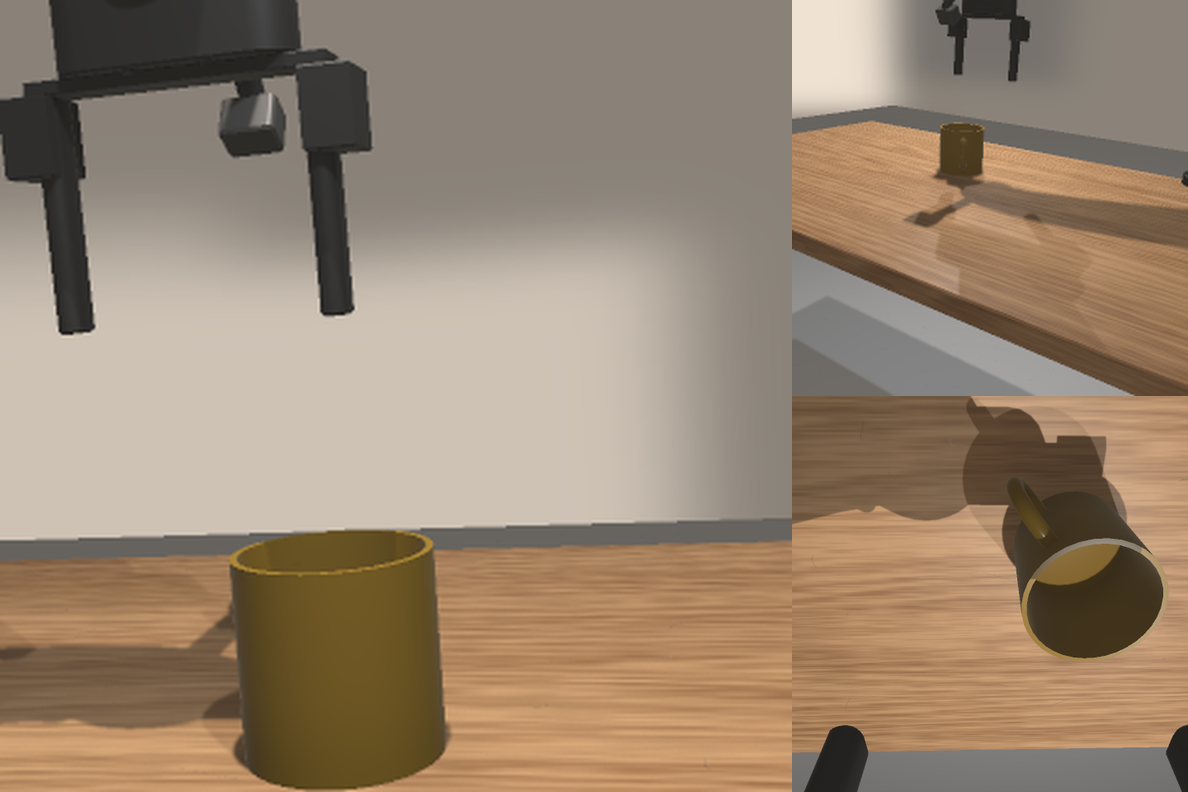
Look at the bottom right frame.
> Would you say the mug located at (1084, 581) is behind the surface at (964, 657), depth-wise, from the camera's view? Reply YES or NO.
NO.
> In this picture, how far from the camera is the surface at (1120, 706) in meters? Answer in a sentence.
The depth at the surface at (1120, 706) is 0.382 m.
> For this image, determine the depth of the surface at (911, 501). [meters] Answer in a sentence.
The picture puts the surface at (911, 501) at a depth of 0.273 m.
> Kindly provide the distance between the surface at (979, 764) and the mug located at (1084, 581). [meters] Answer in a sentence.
The surface at (979, 764) and the mug located at (1084, 581) are 1.650 m apart.
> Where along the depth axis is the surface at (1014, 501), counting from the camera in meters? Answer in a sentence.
The surface at (1014, 501) has a depth from the camera of 0.206 m.
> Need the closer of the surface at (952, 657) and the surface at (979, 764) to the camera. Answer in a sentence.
For the surface at (952, 657) versus the surface at (979, 764), closer to the camera is the surface at (952, 657).
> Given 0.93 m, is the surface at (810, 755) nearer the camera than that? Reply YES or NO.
NO.
